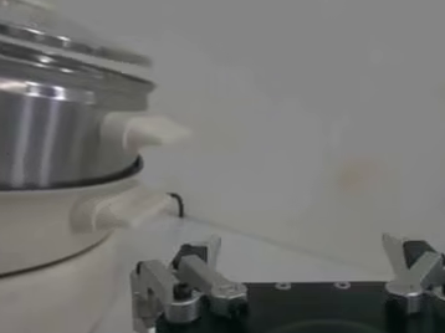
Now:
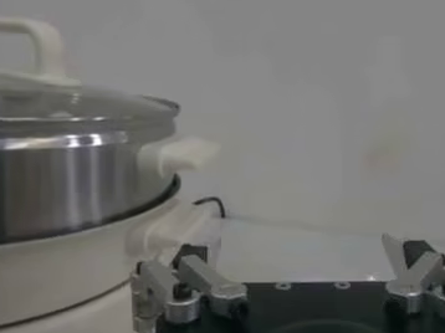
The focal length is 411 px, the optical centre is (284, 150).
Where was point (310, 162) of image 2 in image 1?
[279, 173]
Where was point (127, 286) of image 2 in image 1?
[65, 262]
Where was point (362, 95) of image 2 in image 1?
[342, 114]
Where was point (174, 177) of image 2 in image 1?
[137, 158]
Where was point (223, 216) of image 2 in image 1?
[181, 215]
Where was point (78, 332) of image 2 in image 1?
[0, 304]
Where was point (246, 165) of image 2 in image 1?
[214, 167]
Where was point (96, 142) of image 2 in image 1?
[59, 96]
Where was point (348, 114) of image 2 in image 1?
[325, 132]
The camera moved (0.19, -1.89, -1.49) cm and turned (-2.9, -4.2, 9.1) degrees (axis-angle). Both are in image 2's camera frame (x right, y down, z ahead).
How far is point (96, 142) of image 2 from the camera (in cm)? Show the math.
Same point in image 1: (59, 96)
Lens distortion: small
Without the rotation = (59, 96) rotated by (2.9, 4.2, -9.1) degrees = (88, 110)
Shift in y = 110 - 142 = -32 px
Pixels from centre = 110 - 150 = -40 px
Depth = (focal length · move down - pixels from centre · move ahead) / shift = (411 · (-1.89) - (-40) · (-1.49)) / (-32) = (-776.79 - 59.6) / (-32) = -836.39 / (-32) = 26.1 cm
